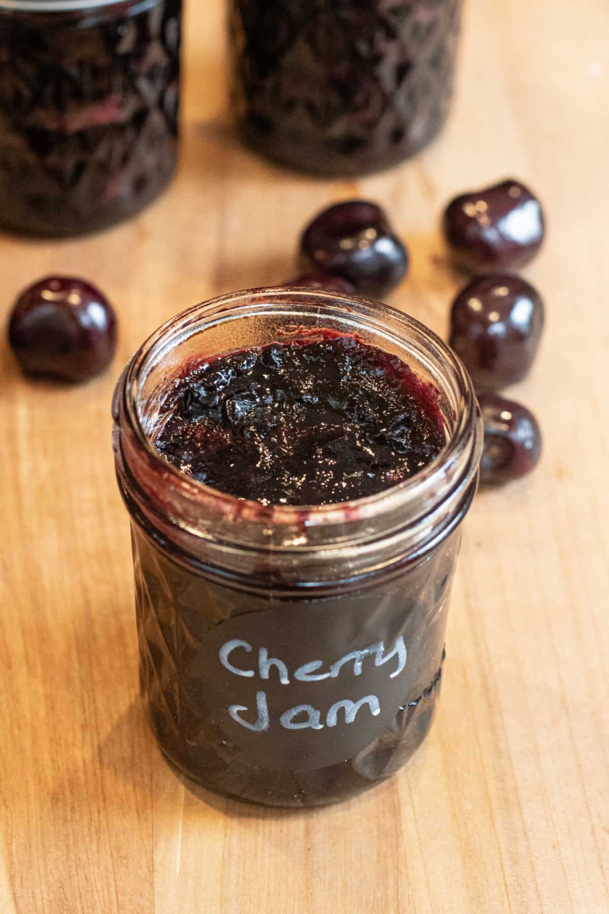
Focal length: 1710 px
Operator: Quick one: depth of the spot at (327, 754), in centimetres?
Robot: 35.1 cm
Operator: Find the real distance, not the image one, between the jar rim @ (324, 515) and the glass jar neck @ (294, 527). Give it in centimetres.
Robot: 0.6 cm
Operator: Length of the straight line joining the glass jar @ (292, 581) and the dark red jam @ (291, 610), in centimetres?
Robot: 0.8 cm
